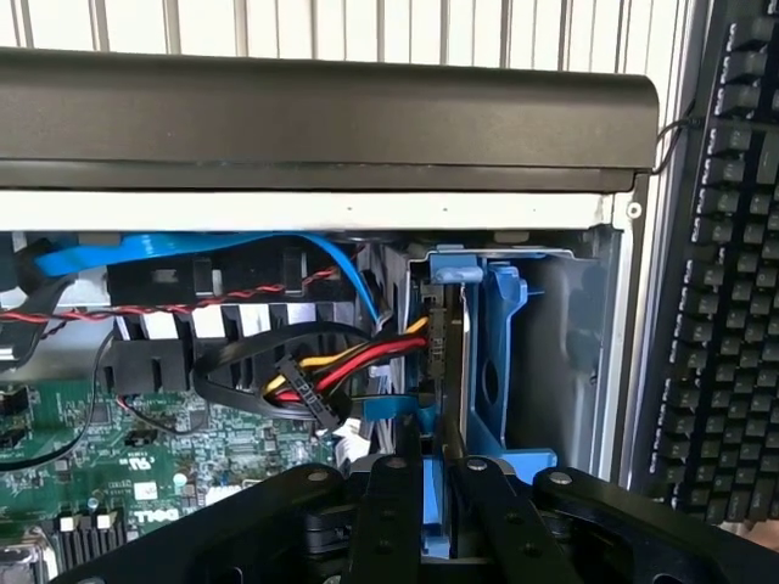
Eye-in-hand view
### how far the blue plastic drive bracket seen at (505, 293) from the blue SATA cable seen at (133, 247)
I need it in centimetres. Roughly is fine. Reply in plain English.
Best guess: 13 cm.

